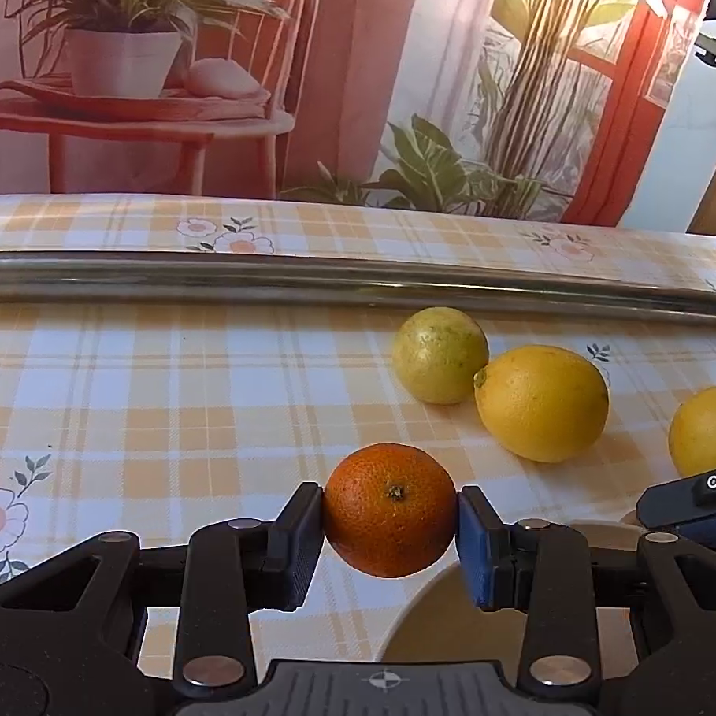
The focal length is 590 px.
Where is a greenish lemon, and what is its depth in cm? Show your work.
Position in the image: (441, 355)
Edges: (441, 306), (441, 405)
Size in pixels = 405 − 306 = 99 px
Physical size ≈ 4.8 cm
Depth = focal length × physical size / size in pixels = 590 × 4.8 / 99 = 28.6 cm
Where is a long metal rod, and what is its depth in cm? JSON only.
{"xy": [317, 287], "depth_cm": 31.8}
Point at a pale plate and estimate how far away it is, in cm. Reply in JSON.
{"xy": [437, 621], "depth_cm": 18.4}
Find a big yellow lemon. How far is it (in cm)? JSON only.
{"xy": [542, 402], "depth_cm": 25.1}
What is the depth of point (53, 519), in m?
0.198
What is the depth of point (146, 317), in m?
0.294
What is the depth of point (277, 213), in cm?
41.5
